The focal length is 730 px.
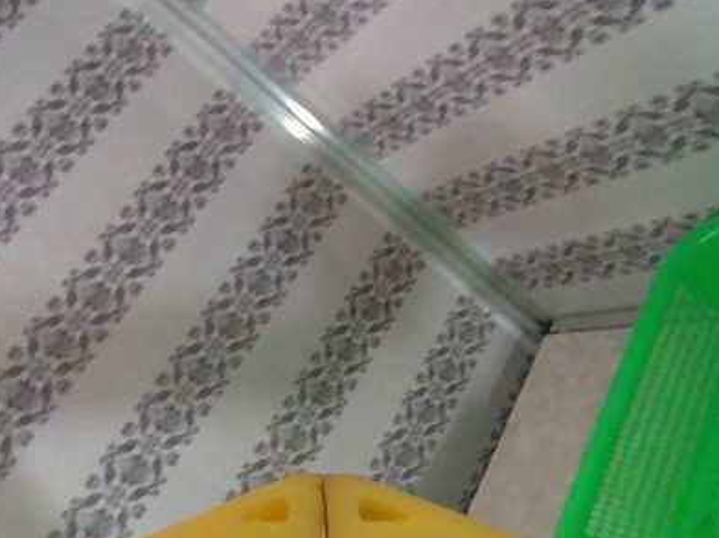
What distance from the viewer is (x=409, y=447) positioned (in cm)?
89.0

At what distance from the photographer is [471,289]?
37.76 inches

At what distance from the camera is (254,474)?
0.787 metres

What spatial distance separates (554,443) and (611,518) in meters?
0.207

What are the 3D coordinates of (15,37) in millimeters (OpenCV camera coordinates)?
(-354, -239, 712)

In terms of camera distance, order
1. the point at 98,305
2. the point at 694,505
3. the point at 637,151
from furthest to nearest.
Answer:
1. the point at 98,305
2. the point at 637,151
3. the point at 694,505

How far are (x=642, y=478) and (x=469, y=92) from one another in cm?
37.6

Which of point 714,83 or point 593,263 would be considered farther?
point 593,263

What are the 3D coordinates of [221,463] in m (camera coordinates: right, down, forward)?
(-0.148, 0.208, 0.773)

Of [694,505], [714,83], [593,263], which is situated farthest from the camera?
[593,263]

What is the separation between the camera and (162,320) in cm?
75.8

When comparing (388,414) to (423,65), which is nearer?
(423,65)

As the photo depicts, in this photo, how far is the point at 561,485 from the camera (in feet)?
2.478

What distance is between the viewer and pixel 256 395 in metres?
0.802

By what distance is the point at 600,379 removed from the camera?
80.9cm

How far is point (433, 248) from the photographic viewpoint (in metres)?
0.927

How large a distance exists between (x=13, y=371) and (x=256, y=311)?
26.0cm

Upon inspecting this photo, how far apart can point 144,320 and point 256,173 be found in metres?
0.213

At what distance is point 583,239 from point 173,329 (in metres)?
0.457

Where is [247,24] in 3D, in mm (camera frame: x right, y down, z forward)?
(-123, -267, 773)

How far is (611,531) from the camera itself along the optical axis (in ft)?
1.938

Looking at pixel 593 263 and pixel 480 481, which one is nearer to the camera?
pixel 593 263
